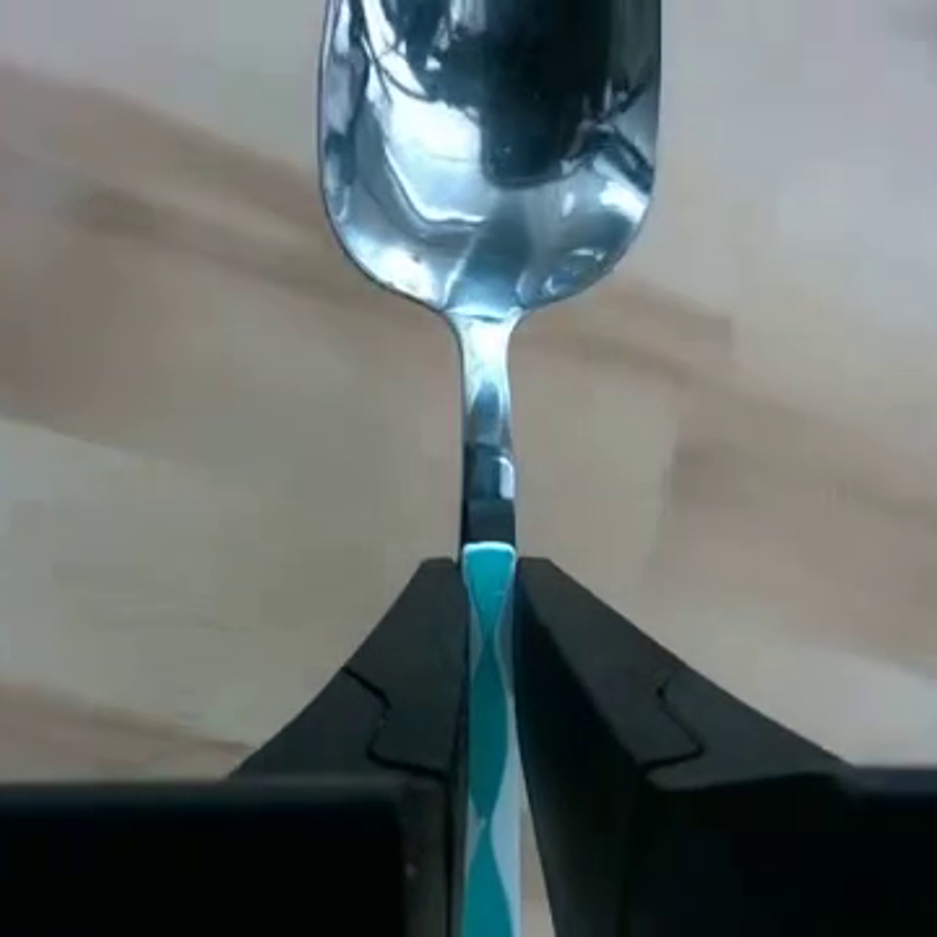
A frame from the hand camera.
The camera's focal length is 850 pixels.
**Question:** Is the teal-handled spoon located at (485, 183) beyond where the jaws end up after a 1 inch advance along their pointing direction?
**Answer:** No

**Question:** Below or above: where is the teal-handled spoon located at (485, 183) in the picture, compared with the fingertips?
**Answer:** Above

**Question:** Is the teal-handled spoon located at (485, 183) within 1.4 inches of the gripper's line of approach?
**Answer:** No

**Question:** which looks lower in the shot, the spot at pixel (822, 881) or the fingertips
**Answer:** The spot at pixel (822, 881)

